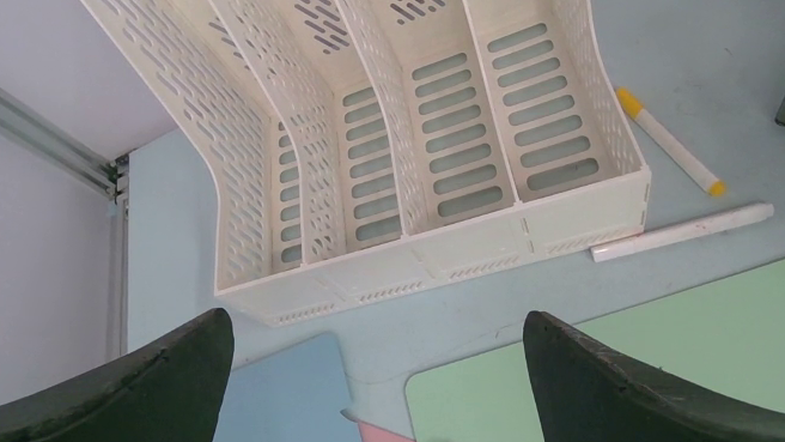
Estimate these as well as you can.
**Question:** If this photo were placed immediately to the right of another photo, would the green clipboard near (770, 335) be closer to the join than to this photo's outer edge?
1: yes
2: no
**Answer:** 2

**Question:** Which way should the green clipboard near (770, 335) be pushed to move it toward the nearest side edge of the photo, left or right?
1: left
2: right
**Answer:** 2

